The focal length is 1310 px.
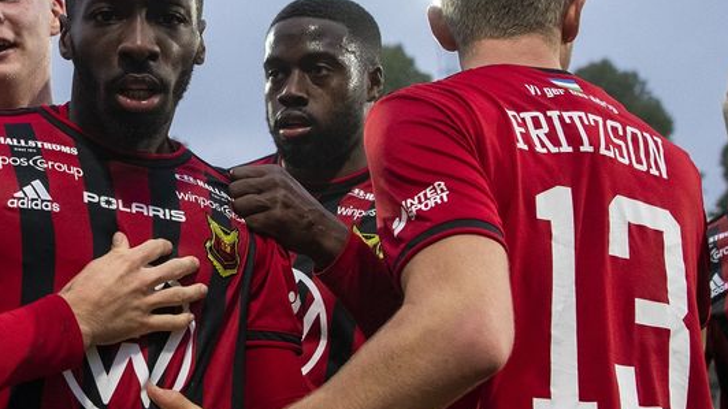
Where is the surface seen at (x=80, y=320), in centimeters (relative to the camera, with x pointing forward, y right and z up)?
(276, -61, -25)

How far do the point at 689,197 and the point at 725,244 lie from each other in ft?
6.72

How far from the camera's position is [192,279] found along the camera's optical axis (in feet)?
10.5

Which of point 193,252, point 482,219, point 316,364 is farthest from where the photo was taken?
point 316,364

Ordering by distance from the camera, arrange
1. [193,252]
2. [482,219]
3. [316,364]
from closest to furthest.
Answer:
[482,219] → [193,252] → [316,364]

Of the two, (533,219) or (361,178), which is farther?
(361,178)

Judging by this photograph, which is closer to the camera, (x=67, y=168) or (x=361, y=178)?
(x=67, y=168)

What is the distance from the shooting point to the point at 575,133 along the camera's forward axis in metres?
3.00

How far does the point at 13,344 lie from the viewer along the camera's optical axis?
260 centimetres

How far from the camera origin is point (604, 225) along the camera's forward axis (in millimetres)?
2959

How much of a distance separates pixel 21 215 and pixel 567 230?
4.10 ft

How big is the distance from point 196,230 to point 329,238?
0.34 meters

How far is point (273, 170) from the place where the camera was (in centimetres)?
339

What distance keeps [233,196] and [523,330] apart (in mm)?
890

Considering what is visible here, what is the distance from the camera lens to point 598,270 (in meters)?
2.92

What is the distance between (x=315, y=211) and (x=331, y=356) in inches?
44.8

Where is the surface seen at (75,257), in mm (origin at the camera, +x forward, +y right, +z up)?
(3056, -681, -126)

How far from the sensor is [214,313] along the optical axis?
3.21 metres

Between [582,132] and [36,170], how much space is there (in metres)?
1.28

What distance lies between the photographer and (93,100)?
3266 mm

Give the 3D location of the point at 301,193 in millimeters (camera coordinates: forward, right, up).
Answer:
(3373, -161, 28)

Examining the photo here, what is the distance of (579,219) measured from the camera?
9.69 feet
